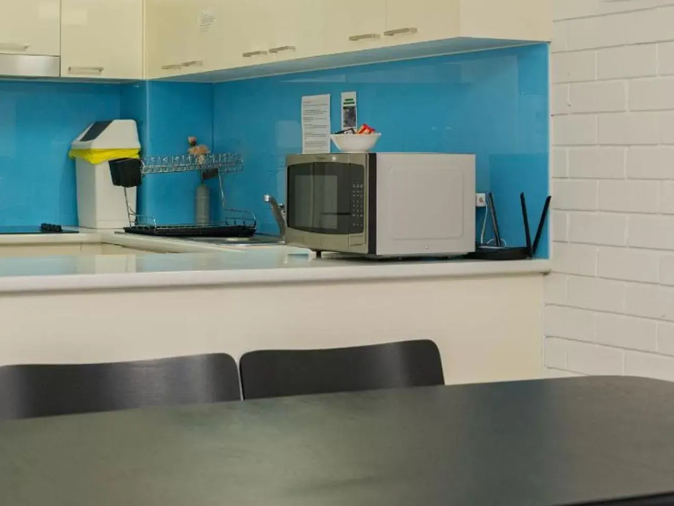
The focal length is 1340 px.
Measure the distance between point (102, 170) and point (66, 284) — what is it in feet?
9.48

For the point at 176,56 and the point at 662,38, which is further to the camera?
the point at 176,56

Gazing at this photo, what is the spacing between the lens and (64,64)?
5905mm

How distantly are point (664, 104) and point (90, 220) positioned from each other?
321 centimetres

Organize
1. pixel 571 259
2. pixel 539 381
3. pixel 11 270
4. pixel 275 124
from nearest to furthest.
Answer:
1. pixel 539 381
2. pixel 11 270
3. pixel 571 259
4. pixel 275 124

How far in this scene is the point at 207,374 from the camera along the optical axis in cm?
279

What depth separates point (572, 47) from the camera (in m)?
4.09

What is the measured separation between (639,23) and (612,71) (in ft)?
0.57

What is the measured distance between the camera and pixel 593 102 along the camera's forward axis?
4025 millimetres

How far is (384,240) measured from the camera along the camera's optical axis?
13.0 ft

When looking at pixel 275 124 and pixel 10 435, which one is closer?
pixel 10 435

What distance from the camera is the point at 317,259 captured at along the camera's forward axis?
4113 mm

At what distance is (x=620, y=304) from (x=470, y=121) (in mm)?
901

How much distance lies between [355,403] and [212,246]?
2.38m

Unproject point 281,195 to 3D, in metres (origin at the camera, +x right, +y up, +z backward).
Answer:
(-0.24, 0.25, -5.76)

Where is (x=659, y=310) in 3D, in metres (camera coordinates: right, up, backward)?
(0.92, -0.16, -3.84)

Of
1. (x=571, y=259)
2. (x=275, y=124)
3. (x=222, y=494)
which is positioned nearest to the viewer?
(x=222, y=494)

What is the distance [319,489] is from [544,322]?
2.44 metres

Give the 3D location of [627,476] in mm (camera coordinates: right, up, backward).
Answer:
(428, -329, -1992)

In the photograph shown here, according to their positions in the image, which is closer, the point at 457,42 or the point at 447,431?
the point at 447,431

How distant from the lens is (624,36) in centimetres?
390

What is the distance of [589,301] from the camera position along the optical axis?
13.4 ft

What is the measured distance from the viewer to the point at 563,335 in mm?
4167
